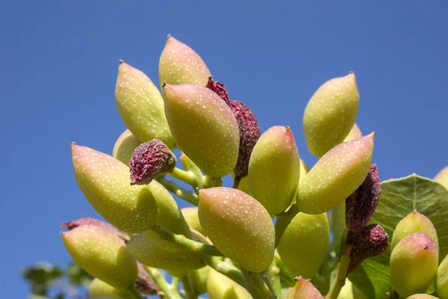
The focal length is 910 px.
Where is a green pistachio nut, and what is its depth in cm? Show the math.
Pixel: (203, 127)
Edge pixels: (176, 85), (230, 171)
Apparent size = √((230 − 176)² + (171 − 85)²) = 102 px
True size ≈ 2.2 cm
Distance from the camera = focal length × true size / apparent size = 910 × 2.2 / 102 = 19.6 cm
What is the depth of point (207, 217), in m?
0.19
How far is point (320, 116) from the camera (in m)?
0.23
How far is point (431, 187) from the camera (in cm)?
23.3
